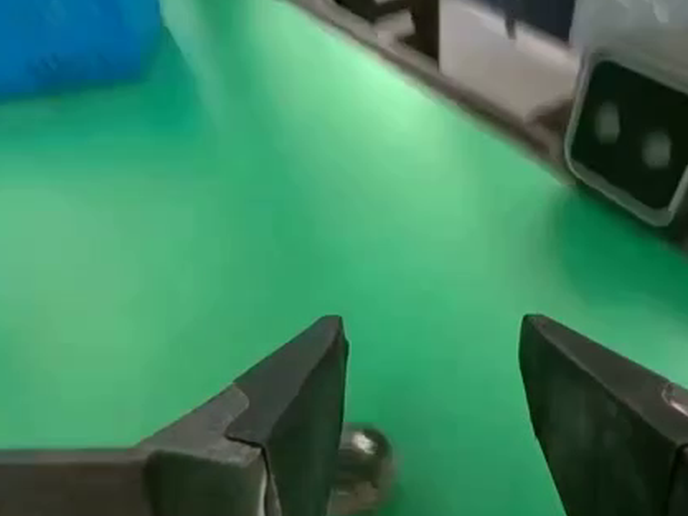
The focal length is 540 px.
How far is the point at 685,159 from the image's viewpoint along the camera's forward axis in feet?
0.46

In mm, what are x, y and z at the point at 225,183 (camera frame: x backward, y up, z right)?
(-219, 30, -47)

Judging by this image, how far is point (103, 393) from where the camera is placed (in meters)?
0.15

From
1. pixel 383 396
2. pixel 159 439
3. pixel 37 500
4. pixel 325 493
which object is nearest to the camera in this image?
pixel 37 500

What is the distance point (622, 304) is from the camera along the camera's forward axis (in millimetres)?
144

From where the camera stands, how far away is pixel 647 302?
143 millimetres

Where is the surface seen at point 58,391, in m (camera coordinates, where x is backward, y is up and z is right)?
(-0.157, -0.038, -0.080)

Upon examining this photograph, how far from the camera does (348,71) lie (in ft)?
0.90

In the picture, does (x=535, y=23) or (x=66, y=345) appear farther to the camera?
(x=535, y=23)

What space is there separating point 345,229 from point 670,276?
4.05 inches

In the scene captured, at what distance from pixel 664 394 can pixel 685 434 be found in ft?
0.04

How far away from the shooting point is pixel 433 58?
58.7 cm

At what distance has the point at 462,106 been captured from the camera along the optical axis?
9.15 inches

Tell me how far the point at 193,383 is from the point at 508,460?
86 millimetres

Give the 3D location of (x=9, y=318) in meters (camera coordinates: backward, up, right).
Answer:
(-0.181, -0.020, -0.108)

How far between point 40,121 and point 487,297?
0.25m

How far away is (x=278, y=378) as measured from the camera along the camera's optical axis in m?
0.08

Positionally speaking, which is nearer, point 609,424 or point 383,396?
point 609,424

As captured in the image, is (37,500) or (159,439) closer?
(37,500)

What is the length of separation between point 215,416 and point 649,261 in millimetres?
139

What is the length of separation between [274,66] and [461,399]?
22.0 cm

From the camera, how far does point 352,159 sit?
0.22 m

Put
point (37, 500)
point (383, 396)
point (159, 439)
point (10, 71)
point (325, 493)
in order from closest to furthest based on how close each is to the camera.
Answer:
point (37, 500), point (159, 439), point (325, 493), point (383, 396), point (10, 71)
